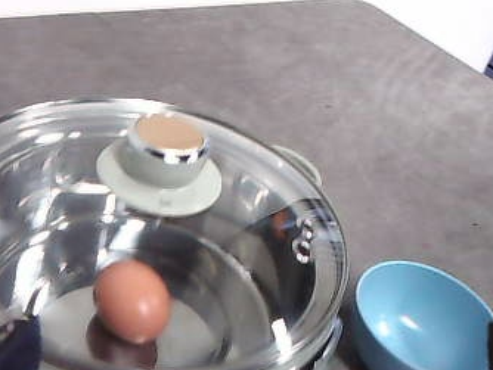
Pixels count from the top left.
For my lab report, what is the width of the egg at (x=130, y=292)? (in inches) Number only.
=> 1.8
need distance the blue bowl at (x=419, y=336) to the egg at (x=130, y=292)
(in inches) Number only.
=> 9.9
which one is more distant the egg at (x=130, y=292) or the blue bowl
=> blue bowl
